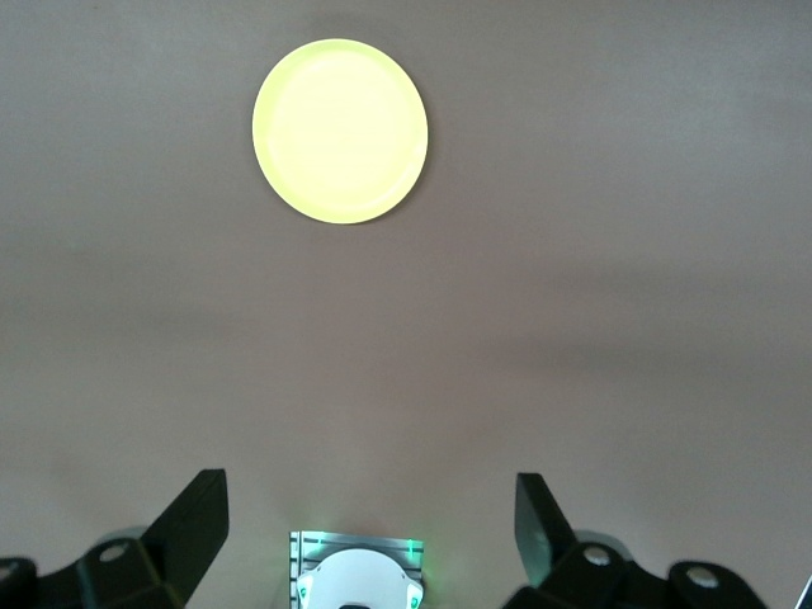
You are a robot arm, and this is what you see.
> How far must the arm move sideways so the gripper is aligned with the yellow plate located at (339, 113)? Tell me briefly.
My estimate is 60 millimetres to the left.
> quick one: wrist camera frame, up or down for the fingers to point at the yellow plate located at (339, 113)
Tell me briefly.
It has to go up to point at the yellow plate located at (339, 113).
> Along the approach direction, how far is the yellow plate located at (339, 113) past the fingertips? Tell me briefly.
That'd be 384 millimetres.
